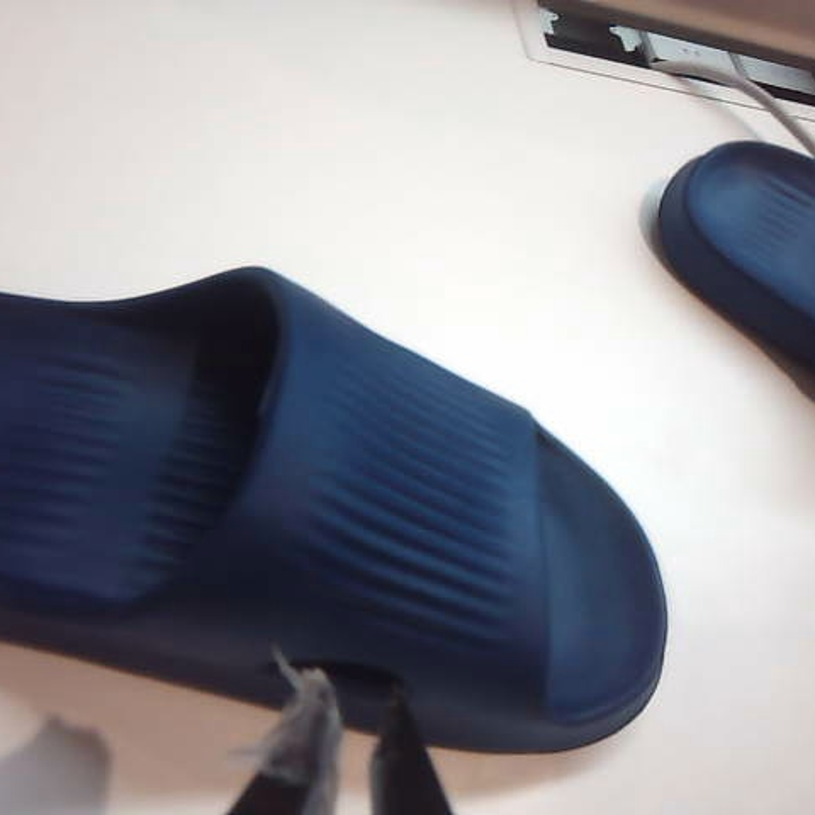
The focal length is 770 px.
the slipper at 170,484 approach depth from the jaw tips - 0.11 metres
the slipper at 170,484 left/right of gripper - left
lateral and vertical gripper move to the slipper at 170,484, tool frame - 0.06 metres left, 0.04 metres down
